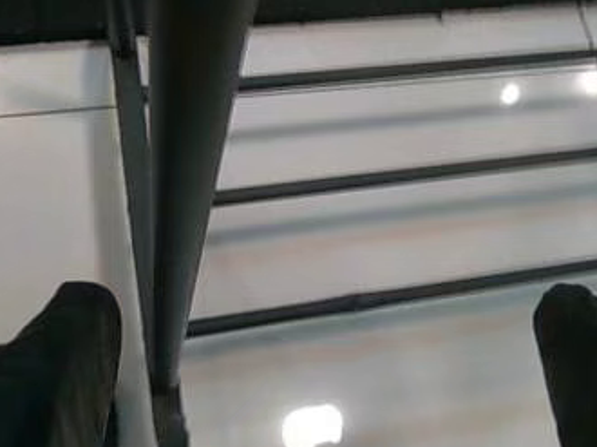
Prompt: distance from camera to the point at x=398, y=87?
A. 30.0 inches
B. 16.8 inches
Response: A. 30.0 inches

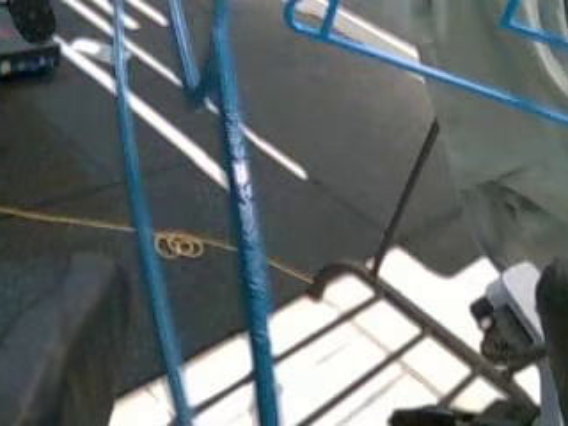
Prompt: distance from camera to the point at x=506, y=238?
A. 25.2 inches
B. 58.1 inches
C. 38.2 inches
D. 88.2 inches
Response: A. 25.2 inches

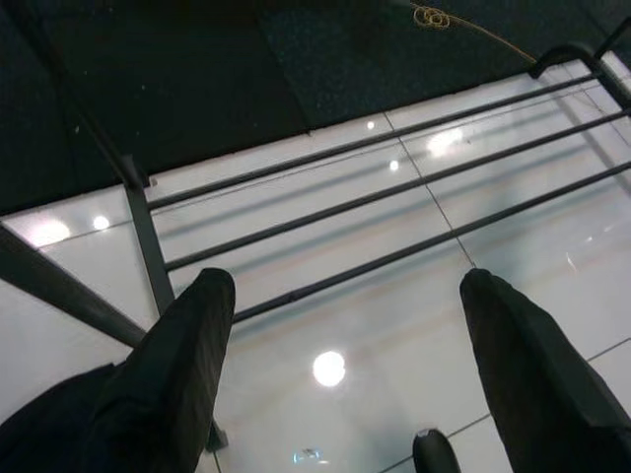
Prompt: distance from camera to the point at x=339, y=409?
A. 23.2 inches
B. 108.9 inches
C. 38.9 inches
D. 65.1 inches
Response: A. 23.2 inches

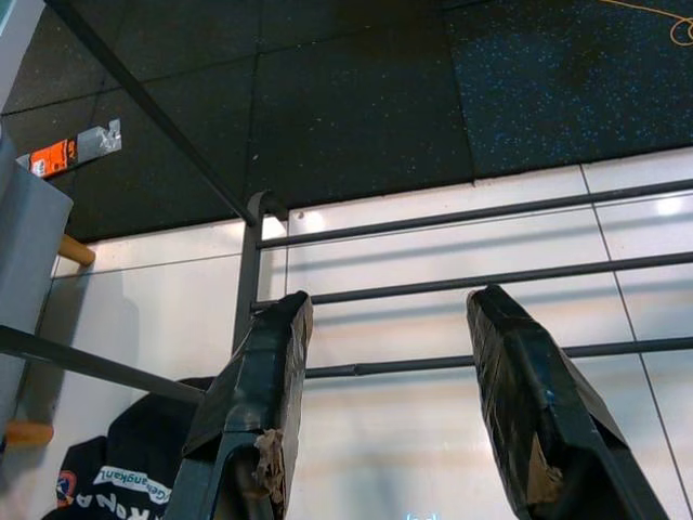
Prompt: distance from camera to the point at x=462, y=95?
A. 31.3 inches
B. 22.0 inches
C. 15.4 inches
Response: A. 31.3 inches

